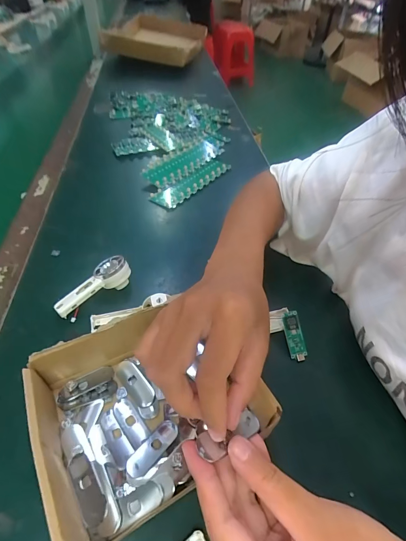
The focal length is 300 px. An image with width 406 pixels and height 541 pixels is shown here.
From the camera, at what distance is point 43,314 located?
0.346m

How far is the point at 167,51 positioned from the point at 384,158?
36.17 inches

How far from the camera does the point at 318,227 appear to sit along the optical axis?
34.3 centimetres

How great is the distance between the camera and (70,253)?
0.411 metres

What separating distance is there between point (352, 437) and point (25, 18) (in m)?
1.805

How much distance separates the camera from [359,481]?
290 millimetres

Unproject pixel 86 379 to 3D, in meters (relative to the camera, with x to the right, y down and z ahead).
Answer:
(-0.111, 0.104, 0.291)

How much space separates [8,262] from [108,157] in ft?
0.978

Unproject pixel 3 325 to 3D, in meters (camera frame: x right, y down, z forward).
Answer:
(-0.213, 0.058, 0.325)

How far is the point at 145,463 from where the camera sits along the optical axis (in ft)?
0.803

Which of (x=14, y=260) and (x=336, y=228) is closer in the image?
(x=336, y=228)

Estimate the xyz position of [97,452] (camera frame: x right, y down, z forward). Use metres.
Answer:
(-0.085, 0.147, 0.246)

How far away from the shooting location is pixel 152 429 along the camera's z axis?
264 mm

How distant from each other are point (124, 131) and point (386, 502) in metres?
0.732

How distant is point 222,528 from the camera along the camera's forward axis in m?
0.152

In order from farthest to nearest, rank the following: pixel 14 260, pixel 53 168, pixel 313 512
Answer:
pixel 53 168
pixel 14 260
pixel 313 512

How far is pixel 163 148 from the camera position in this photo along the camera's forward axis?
0.603 metres

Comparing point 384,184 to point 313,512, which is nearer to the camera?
point 313,512

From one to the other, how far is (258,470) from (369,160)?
0.831ft

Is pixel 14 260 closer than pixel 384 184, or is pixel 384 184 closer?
pixel 384 184

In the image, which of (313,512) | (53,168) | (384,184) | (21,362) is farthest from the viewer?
(53,168)

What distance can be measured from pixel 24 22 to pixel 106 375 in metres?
1.685

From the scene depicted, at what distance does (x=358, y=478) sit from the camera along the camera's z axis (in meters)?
0.292
